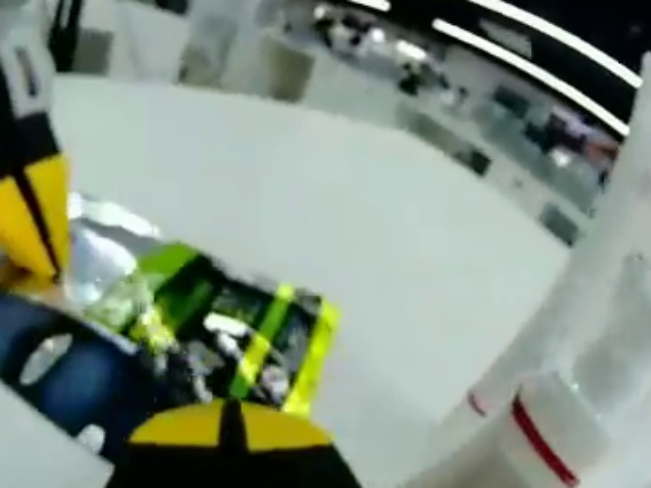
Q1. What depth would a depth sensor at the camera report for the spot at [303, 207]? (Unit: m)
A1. 0.314 m

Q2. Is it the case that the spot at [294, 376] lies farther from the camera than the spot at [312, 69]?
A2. no

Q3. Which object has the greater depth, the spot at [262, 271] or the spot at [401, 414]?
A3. the spot at [262, 271]

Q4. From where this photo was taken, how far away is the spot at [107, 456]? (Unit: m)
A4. 0.097 m

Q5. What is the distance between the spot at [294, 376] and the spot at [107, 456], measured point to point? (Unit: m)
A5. 0.088 m

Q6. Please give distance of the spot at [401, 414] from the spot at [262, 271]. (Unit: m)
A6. 0.111 m

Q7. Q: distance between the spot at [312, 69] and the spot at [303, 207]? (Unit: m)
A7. 2.816 m

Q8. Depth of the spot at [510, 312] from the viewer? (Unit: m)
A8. 0.336 m

